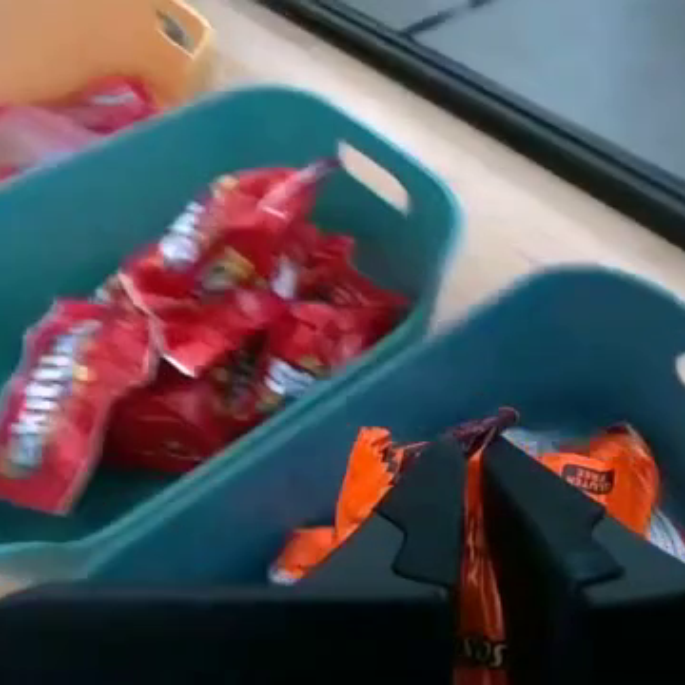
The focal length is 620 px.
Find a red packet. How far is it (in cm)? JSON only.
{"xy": [88, 349], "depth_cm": 21.8}
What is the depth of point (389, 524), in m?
0.07
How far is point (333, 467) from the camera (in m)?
0.19
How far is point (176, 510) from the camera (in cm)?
15.5
